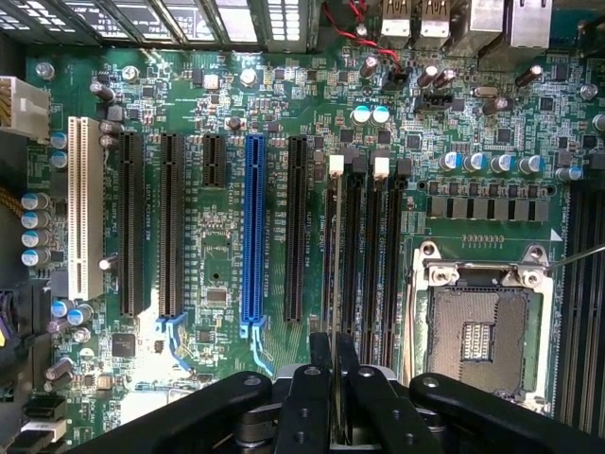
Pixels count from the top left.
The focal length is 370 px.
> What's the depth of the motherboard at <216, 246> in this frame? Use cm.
18.9 centimetres from the camera.
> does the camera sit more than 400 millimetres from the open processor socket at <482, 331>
No
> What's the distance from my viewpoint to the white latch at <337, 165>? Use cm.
16.9 centimetres or so.
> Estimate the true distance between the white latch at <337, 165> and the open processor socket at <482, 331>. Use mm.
I get 114 millimetres.
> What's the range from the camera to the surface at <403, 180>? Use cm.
About 17.2 centimetres.
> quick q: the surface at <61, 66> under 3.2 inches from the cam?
No
